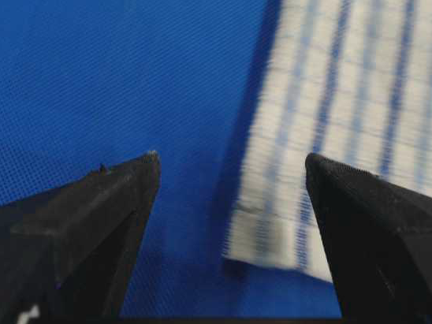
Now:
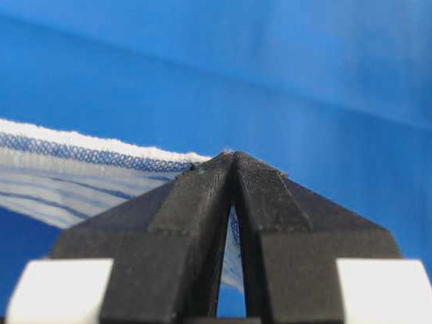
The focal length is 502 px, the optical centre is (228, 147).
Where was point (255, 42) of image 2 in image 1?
out of view
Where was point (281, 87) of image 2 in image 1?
out of view
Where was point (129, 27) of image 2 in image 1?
out of view
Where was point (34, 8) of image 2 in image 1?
out of view
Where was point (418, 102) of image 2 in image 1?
out of view
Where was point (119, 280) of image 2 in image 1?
on the gripper
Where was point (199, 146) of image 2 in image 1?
out of view
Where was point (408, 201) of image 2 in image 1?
out of view
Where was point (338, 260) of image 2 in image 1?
on the gripper
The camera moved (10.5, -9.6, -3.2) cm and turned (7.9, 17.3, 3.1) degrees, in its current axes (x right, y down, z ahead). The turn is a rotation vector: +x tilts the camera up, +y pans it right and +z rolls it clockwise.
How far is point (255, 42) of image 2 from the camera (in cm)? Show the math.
Match in image 1: out of view, so can't triangulate
Depth by eye ≈ 36.3 cm
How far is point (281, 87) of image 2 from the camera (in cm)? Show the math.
Match in image 1: out of view, so can't triangulate
Depth by eye ≈ 35.8 cm
